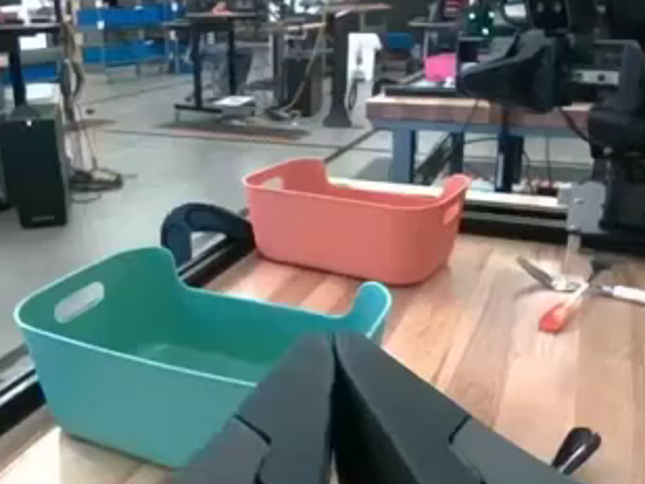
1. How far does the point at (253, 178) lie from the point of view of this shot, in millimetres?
Roughly 700 mm.
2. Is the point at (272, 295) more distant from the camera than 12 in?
Yep
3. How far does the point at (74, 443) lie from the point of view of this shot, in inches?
15.5 in.
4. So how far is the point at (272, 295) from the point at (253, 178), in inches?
My estimate is 6.0 in.
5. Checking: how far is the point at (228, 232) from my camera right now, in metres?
0.701 m or so.
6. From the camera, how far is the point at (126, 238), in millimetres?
Looks like 3291 mm.
